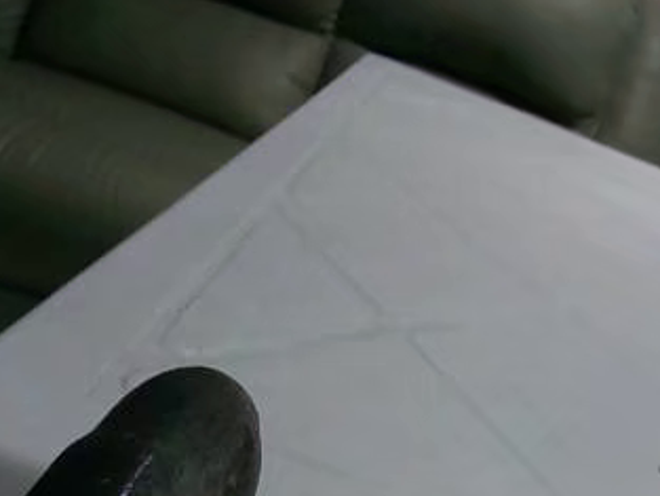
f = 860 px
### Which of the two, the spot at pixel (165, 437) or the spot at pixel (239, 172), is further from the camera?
The spot at pixel (239, 172)

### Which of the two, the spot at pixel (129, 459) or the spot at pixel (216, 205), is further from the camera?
The spot at pixel (216, 205)

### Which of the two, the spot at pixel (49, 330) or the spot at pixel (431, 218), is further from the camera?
The spot at pixel (431, 218)

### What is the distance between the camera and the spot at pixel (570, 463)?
26.6 centimetres

